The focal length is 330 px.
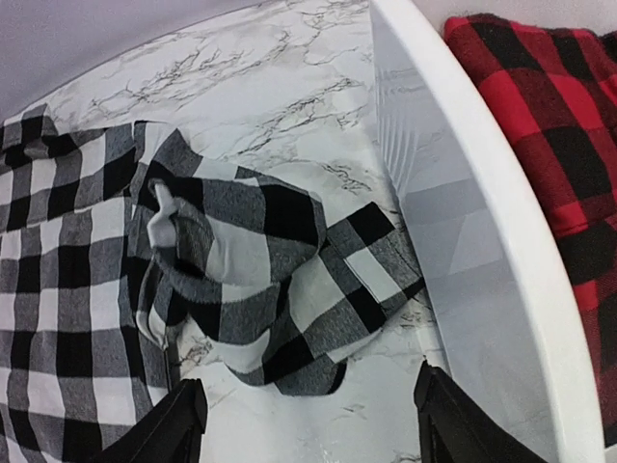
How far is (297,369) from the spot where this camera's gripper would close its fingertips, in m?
0.11

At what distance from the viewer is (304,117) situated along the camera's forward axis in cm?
27.9

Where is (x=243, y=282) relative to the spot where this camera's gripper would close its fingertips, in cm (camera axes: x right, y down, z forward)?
(-3.0, -2.5, 7.1)

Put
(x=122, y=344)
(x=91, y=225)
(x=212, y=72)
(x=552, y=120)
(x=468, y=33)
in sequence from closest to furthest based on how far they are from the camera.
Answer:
(x=552, y=120) < (x=468, y=33) < (x=122, y=344) < (x=91, y=225) < (x=212, y=72)

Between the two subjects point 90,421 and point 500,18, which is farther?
point 90,421

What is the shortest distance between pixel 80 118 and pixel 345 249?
347 mm

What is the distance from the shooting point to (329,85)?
0.948 feet

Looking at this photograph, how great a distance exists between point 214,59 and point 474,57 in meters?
0.27

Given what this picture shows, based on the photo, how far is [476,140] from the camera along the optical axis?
0.220 feet

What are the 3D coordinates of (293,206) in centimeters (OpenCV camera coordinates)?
(-0.5, -1.4, 21.8)

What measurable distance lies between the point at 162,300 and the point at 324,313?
0.11 m

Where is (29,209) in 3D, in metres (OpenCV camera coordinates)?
(-0.300, -0.021, 0.283)

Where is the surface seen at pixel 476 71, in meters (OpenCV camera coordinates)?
(0.095, -0.084, 0.147)

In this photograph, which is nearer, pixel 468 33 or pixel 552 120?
pixel 552 120

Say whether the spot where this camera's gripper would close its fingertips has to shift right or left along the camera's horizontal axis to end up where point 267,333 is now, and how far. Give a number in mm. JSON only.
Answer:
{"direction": "left", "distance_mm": 19}

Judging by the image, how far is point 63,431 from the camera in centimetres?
19.4

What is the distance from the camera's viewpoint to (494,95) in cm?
14.1

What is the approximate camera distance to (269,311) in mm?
174

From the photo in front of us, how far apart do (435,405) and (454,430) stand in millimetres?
13

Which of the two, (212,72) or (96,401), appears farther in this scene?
(212,72)

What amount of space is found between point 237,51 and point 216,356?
0.30 m

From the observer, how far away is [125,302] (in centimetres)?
23.0

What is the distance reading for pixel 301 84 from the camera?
0.29 meters

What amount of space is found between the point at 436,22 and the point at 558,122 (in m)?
0.09

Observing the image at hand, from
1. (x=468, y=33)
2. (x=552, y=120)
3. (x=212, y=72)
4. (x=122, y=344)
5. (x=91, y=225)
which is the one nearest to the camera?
(x=552, y=120)

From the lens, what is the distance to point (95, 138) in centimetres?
29.3

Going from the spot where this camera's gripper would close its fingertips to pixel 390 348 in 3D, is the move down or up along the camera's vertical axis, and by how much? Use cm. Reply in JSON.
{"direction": "down", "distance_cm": 2.9}
